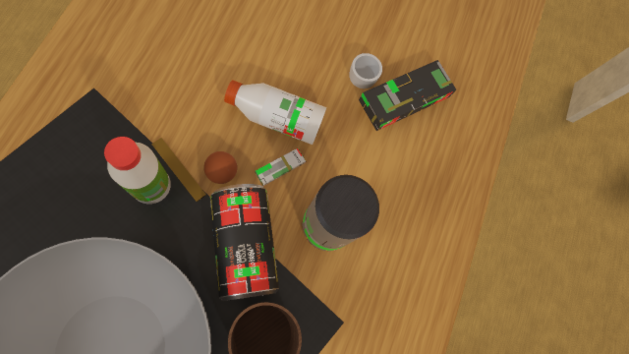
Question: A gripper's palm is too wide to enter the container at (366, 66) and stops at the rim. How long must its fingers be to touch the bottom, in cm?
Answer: 2.3

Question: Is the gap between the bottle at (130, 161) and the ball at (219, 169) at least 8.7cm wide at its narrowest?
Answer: No.

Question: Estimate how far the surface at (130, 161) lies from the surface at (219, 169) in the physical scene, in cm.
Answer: 11.9

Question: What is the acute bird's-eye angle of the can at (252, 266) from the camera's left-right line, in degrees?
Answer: 82

